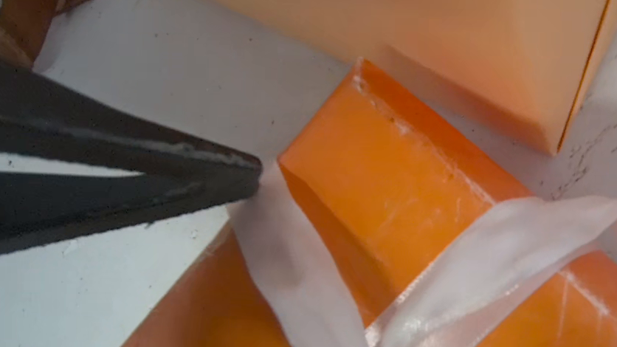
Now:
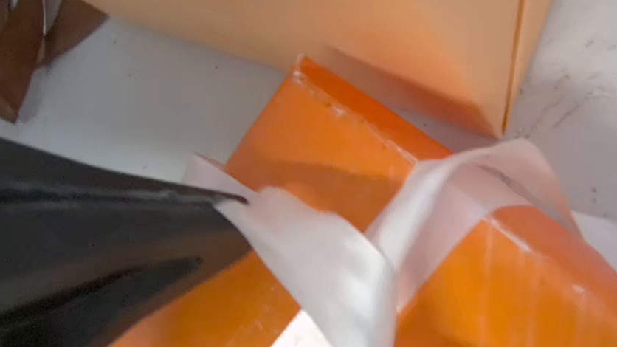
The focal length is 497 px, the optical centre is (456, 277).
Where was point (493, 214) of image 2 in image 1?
[568, 267]
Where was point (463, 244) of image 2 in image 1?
[534, 298]
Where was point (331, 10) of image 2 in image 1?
[403, 13]
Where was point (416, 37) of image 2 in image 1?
[497, 56]
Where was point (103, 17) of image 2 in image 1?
out of view
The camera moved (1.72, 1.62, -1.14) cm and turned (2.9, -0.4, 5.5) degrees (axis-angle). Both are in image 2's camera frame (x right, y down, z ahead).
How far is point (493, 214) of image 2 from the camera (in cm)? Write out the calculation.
In image 1: (568, 267)
Lens distortion: small
Without the rotation = (568, 267) rotated by (-2.9, 0.4, -5.5) degrees = (571, 281)
Disparity in x = 571 - 493 = 78 px
Pixels from centre = 571 - 456 = 115 px
Depth = (focal length × move right - pixels from centre × move ahead) / disparity = (497 × 1.72 - 115 × (-1.14)) / 78 = (854.84 - (-131.1)) / 78 = 985.94 / 78 = 12.6 cm
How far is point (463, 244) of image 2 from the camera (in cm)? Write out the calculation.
In image 1: (534, 298)
Lens distortion: small
Without the rotation = (534, 298) rotated by (-2.9, 0.4, -5.5) degrees = (541, 315)
Disparity in x = 541 - 463 = 78 px
Pixels from centre = 541 - 456 = 85 px
Depth = (focal length × move right - pixels from centre × move ahead) / disparity = (497 × 1.72 - 85 × (-1.14)) / 78 = (854.84 - (-96.9)) / 78 = 951.74 / 78 = 12.2 cm
